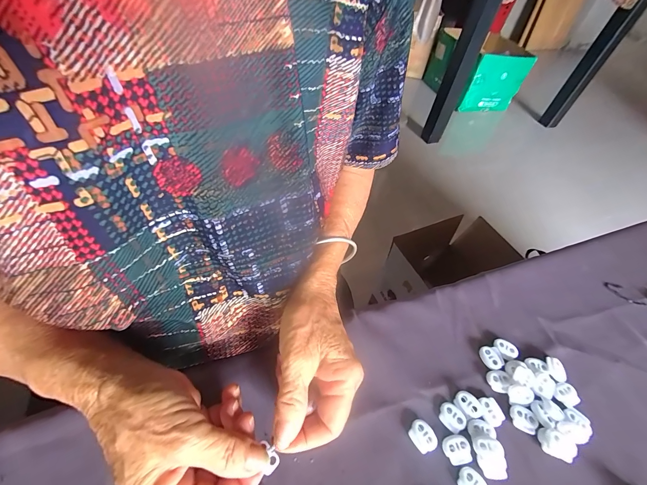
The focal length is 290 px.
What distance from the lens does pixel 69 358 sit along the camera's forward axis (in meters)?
0.19

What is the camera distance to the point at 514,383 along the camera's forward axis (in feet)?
0.88

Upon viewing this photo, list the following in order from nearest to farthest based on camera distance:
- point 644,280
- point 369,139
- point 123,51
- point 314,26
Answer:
point 123,51
point 314,26
point 369,139
point 644,280

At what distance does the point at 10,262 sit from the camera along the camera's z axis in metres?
0.16

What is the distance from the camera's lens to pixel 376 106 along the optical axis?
250mm

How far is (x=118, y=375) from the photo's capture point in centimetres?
18.4

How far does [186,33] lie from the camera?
0.13 m

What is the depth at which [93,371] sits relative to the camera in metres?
0.18

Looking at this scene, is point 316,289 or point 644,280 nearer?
point 316,289

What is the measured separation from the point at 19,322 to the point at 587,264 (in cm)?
58.5

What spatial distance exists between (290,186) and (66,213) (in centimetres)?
12.3

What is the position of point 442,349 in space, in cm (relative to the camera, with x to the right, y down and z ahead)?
(11.9, 10.8, 29.1)

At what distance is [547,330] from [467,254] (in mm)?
537

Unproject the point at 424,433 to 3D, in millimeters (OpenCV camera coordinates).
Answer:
(83, 157, 239)

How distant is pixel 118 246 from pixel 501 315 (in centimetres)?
35.9

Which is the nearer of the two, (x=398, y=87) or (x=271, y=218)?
(x=271, y=218)

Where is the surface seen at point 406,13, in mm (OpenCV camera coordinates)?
(57, -157, 198)

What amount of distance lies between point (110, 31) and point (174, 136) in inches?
1.88

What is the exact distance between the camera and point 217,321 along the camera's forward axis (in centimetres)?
24.4

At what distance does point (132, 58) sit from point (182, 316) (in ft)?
0.57

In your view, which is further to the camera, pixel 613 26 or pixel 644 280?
pixel 613 26

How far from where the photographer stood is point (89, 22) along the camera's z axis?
11.2cm

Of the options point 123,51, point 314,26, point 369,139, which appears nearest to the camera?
point 123,51
